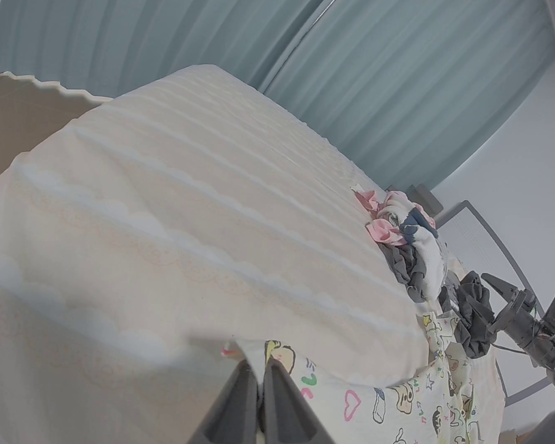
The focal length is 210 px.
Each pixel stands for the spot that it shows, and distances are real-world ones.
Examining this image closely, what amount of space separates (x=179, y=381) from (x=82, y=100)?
1464 mm

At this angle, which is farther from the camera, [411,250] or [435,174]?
[435,174]

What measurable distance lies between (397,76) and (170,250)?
1503mm

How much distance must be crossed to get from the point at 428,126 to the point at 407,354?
1.648 meters

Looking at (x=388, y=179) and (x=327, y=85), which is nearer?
(x=327, y=85)

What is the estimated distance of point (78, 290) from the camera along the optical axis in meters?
0.081

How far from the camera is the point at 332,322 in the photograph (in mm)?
188

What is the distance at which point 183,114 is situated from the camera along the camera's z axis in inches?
11.82

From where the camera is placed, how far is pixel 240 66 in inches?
37.41

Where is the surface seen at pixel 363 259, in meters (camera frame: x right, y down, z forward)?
(0.140, 0.058, 0.334)

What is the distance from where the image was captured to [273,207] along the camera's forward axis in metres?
0.265

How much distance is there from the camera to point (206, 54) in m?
0.881

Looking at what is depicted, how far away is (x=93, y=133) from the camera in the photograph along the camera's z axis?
0.163 metres

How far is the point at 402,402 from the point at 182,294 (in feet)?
0.731

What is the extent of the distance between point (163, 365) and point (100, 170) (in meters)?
0.156

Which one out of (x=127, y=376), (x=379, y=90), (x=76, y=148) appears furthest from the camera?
(x=379, y=90)

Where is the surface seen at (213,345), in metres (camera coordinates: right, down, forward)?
(-0.037, 0.072, 0.110)

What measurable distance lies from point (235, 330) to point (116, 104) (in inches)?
12.14

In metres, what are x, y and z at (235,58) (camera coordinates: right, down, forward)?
(-0.188, -0.815, 0.919)

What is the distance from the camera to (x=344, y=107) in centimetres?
118.9

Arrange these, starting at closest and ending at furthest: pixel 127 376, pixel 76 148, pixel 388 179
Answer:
pixel 127 376, pixel 76 148, pixel 388 179

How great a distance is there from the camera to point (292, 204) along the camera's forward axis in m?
0.304

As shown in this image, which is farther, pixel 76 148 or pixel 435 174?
pixel 435 174
